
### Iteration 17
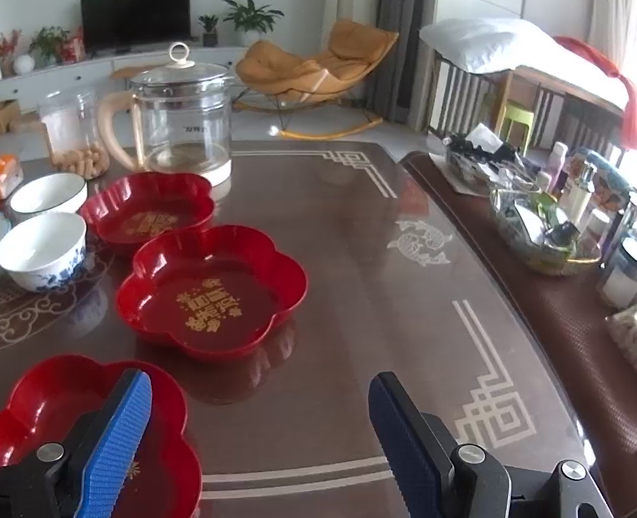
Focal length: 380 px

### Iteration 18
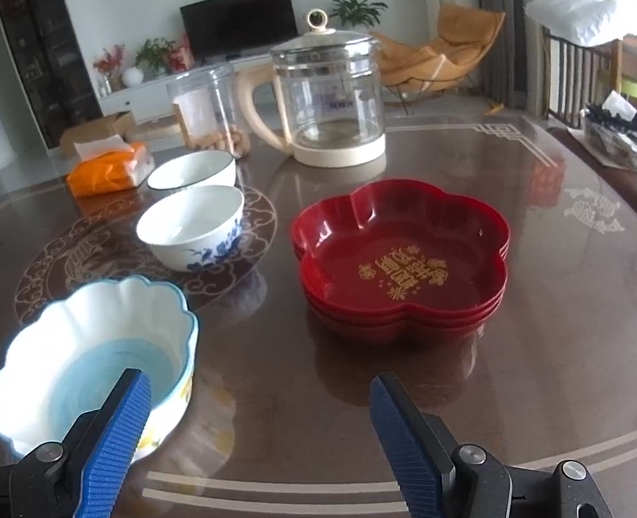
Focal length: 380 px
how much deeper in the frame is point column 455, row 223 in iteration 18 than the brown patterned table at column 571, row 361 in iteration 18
My estimate is 93 millimeters.
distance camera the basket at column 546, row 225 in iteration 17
Estimated at 642 millimeters.
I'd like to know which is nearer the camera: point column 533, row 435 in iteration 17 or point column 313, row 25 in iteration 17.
Point column 533, row 435 in iteration 17 is the nearer one.
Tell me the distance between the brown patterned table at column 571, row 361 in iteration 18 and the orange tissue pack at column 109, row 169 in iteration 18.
The distance is about 669 millimeters.
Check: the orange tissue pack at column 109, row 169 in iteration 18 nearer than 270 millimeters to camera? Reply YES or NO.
NO
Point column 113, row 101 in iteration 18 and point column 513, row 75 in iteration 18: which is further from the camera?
Point column 113, row 101 in iteration 18 is more distant.
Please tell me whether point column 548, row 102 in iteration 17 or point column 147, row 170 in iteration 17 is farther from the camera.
That's point column 548, row 102 in iteration 17.
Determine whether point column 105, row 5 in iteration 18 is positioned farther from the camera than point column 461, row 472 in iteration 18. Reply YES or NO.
YES
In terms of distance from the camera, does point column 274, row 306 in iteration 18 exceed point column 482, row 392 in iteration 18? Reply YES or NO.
YES
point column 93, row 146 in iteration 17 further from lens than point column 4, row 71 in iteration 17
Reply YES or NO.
NO
